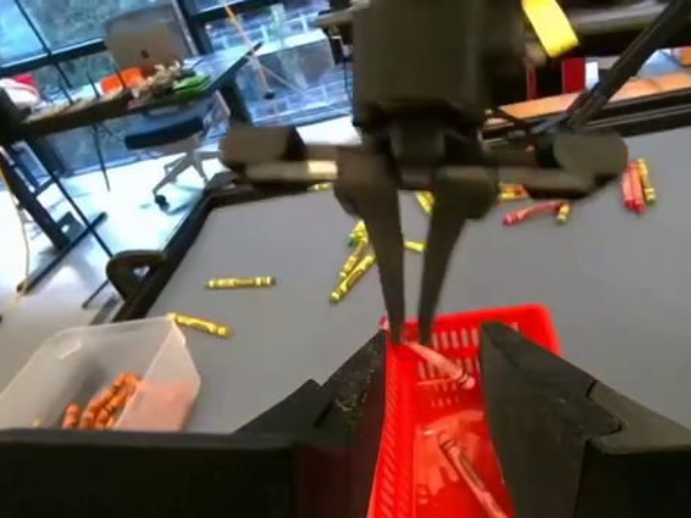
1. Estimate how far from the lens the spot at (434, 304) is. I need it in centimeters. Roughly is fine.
22 cm
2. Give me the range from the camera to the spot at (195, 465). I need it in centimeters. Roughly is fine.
4 cm
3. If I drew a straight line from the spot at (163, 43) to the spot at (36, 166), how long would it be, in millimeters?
1648 mm
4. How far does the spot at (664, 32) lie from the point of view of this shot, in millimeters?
486 mm
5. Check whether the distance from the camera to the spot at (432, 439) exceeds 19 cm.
yes
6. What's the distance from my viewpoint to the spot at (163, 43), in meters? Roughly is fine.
2.15 m
